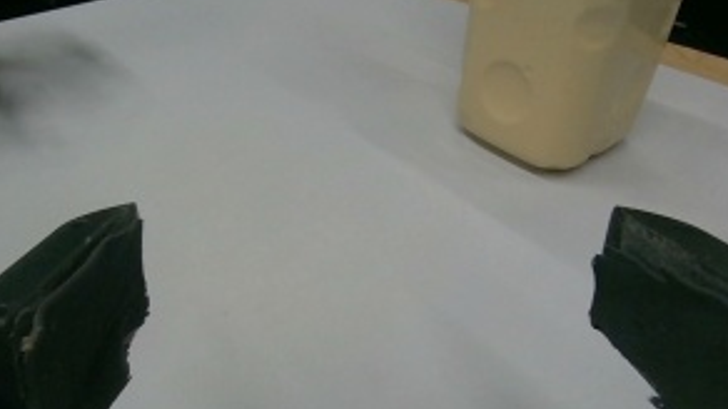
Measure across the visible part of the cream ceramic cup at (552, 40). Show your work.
Physical span ≈ 9.4 cm
Endpoints: (469, 25), (656, 59)
Apparent span = sqrt((656 - 469)^2 + (59 - 25)^2) = 190 px
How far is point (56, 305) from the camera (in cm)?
6.6
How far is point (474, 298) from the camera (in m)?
0.230
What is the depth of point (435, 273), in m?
0.242
